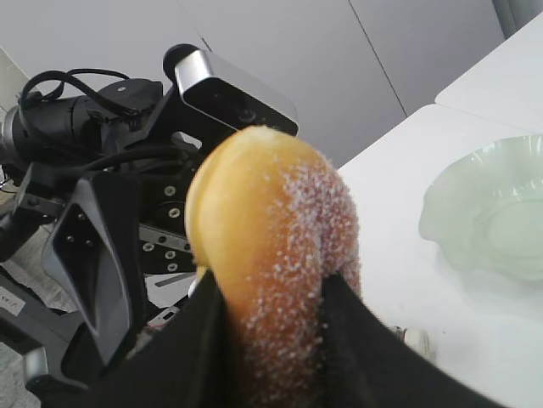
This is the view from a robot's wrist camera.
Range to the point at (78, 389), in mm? Roughly 476 mm.
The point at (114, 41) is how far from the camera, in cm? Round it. 108 cm.
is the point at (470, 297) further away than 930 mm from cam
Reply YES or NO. NO
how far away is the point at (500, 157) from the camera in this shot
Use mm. It's roughly 541 mm from the lens.
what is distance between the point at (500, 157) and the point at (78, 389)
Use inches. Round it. Close to 23 in.
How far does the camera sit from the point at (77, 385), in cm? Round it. The point at (77, 385) sits about 48 cm away.
